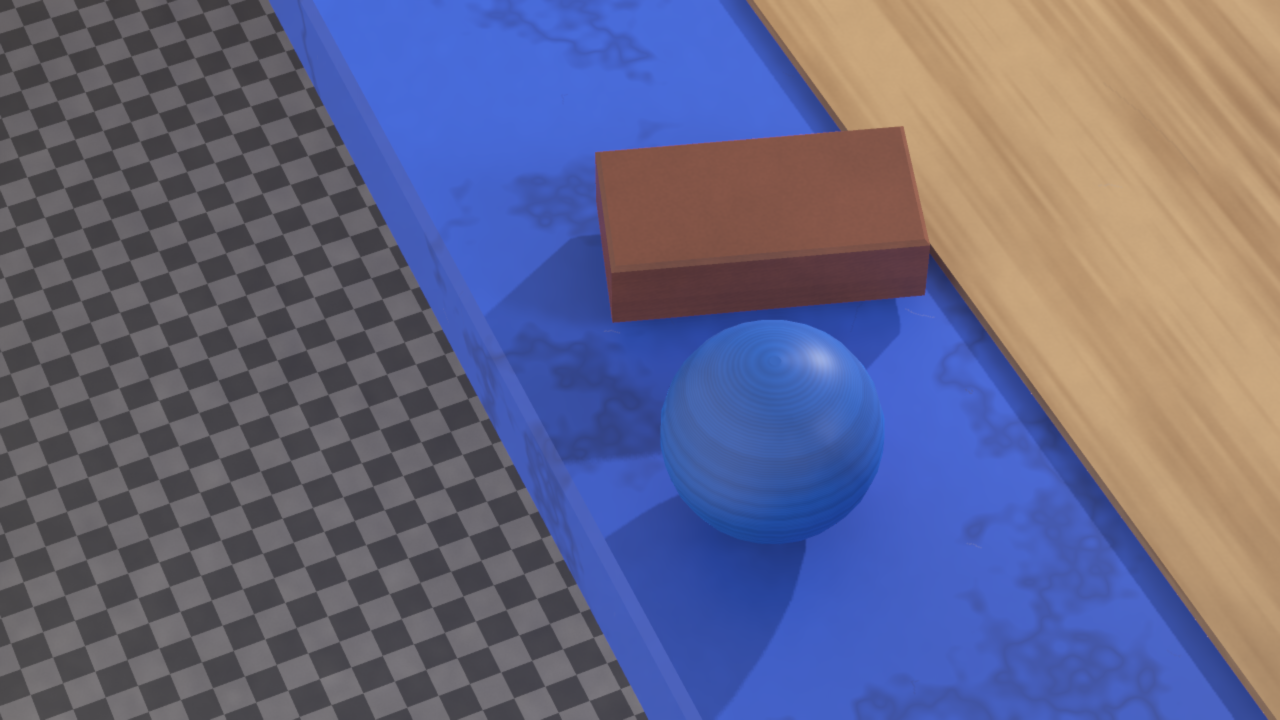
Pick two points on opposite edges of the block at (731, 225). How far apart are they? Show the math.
True size: about 6.1 cm
Opposite edges: (601, 237), (921, 209)
Size in pixels = sqrt((921 - 601)^2 + (237 - 209)^2) = 321 px
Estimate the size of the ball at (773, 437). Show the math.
True size: about 3.9 cm
Opposite edges: (773, 320), (773, 543)
Size in pixels = 543 - 320 = 223 px
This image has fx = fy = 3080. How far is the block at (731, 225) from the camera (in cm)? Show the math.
Depth = focal length * true size / size in pixels = 3080 * 6.1 / 321 = 58.5 cm
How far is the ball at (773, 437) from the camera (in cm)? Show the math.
Depth = focal length * true size / size in pixels = 3080 * 3.9 / 223 = 53.9 cm
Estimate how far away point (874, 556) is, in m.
0.554
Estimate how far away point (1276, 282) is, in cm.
59.0
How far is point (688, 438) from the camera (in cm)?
53.3
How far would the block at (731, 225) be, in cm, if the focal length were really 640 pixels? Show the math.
Depth = focal length * true size / size in pixels = 640 * 6.1 / 321 = 12.2 cm
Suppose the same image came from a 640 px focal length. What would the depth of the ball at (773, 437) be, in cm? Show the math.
Depth = focal length * true size / size in pixels = 640 * 3.9 / 223 = 11.2 cm
